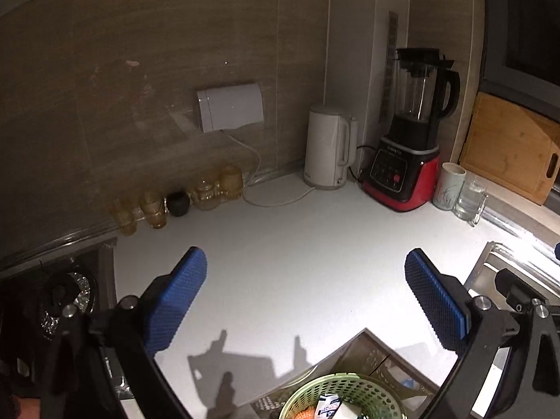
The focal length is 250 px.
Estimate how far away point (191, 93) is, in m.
0.578
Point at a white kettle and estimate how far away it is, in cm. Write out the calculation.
Location: (327, 147)
Endpoints: (327, 189), (335, 108)
Apparent size = sqrt((335 - 327)^2 + (189 - 108)^2) = 81 px
True size: about 26.2 cm
Distance = focal length * true size / apparent size = 250 * 26.2 / 81 = 80.9 cm
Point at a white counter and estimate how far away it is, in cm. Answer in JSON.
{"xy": [293, 284], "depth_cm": 47.5}
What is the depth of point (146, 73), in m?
0.474
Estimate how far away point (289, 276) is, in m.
0.491
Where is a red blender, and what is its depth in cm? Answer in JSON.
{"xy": [409, 161], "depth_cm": 65.0}
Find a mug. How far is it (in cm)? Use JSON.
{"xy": [448, 185], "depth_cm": 67.3}
